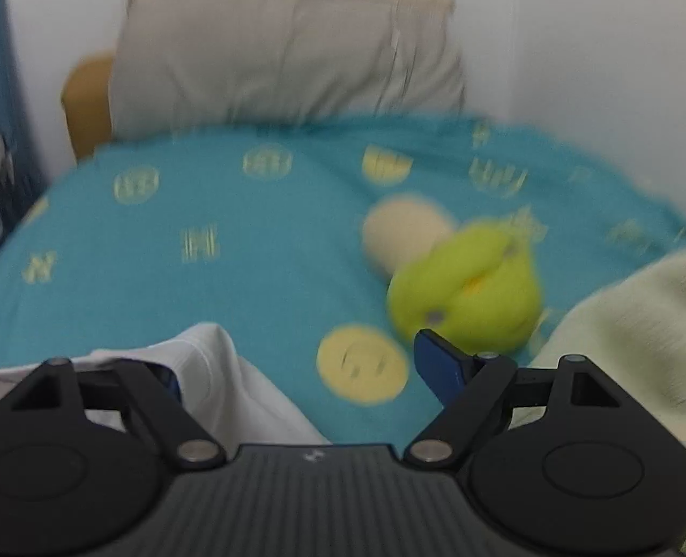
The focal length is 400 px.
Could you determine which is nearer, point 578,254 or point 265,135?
point 578,254

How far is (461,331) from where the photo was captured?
0.899 ft

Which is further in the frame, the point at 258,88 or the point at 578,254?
the point at 258,88

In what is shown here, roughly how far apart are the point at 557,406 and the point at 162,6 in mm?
792

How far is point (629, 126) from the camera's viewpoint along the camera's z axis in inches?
23.00

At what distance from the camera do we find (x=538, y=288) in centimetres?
27.8

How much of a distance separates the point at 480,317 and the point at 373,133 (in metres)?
0.435

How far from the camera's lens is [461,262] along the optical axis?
278mm

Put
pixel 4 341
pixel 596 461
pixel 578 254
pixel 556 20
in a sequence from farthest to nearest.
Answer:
pixel 556 20, pixel 578 254, pixel 4 341, pixel 596 461

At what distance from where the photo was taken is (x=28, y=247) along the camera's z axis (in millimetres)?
386

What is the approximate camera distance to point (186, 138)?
2.023 feet

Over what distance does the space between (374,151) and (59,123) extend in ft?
2.511

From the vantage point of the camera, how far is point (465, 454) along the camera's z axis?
0.061m

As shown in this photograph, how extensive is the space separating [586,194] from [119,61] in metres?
0.830

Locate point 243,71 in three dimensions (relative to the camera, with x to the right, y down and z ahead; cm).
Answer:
(-16.2, -34.2, 58.2)

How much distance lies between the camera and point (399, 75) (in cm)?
61.5

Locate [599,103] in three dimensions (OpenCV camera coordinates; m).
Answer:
(0.547, -0.347, 0.649)

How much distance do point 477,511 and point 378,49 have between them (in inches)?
27.42

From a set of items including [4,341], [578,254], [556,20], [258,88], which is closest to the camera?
[4,341]

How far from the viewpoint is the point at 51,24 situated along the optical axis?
0.581 metres

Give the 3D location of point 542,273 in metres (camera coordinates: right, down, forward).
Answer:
(0.204, -0.001, 0.371)

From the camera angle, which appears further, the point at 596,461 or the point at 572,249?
the point at 572,249

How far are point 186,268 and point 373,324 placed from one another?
0.187 metres
